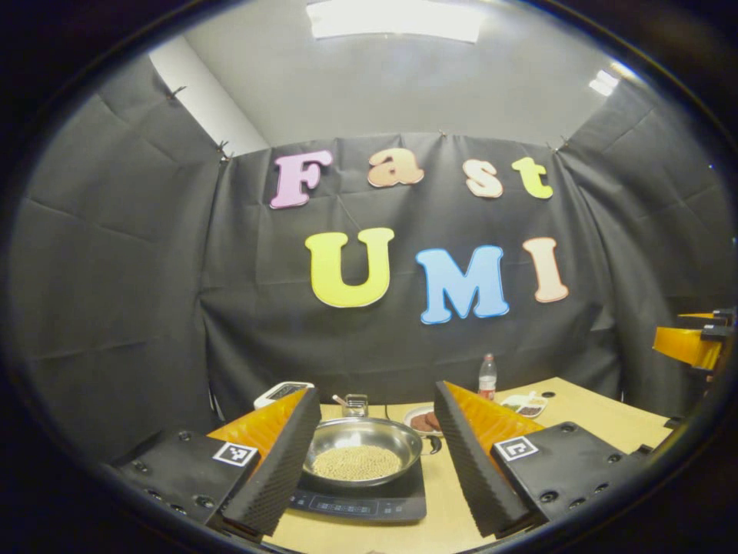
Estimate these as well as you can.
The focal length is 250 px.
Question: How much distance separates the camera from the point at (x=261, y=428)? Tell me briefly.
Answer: 0.085 m or so.

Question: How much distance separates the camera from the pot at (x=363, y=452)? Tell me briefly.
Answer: 0.437 m or so.

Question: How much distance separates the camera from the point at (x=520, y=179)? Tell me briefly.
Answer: 0.968 m or so.

